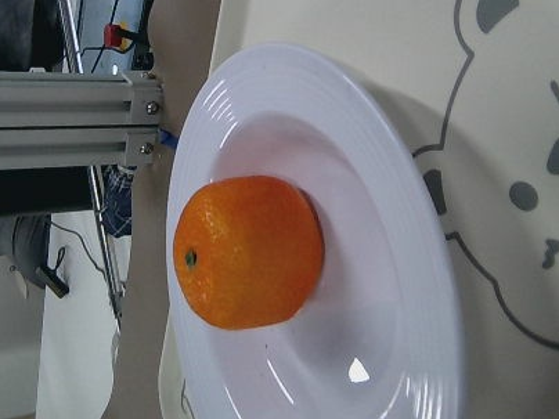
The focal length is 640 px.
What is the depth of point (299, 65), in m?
0.255
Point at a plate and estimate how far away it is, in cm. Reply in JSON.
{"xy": [353, 382], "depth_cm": 27.3}
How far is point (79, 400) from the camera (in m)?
1.121
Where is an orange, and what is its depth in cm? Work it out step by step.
Pixel: (249, 246)
Endpoints: (237, 177), (259, 325)
Apparent size = √((259 − 237)² + (325 − 177)²) = 150 px
Actual size ≈ 6.6 cm
Distance = focal length × actual size / apparent size = 640 × 6.6 / 150 = 28.2 cm
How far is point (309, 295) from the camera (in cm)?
29.8
